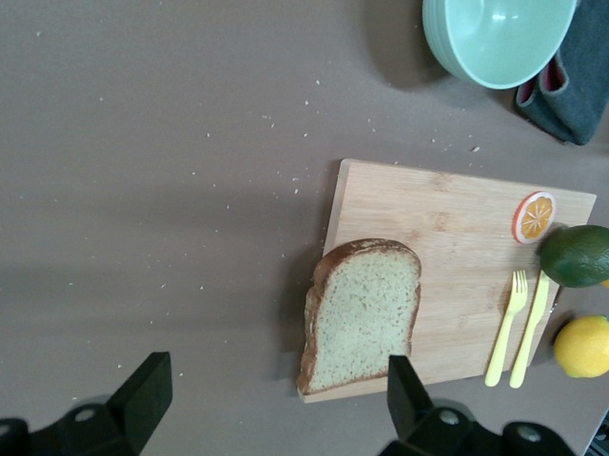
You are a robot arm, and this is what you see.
Q1. If the robot shifts sideways to the camera's right, does it go away from or toward the wooden cutting board at (451, 218)?
A1. Toward

Q2. If air were blown at the mint green bowl at (493, 43) from the photo's middle outward, which way would the mint green bowl at (493, 43) be pushed, right or left?
A2. Right

Q3. If this photo were rotated 180 degrees, which side would the mint green bowl at (493, 43) be on, right or left?
A3. Left

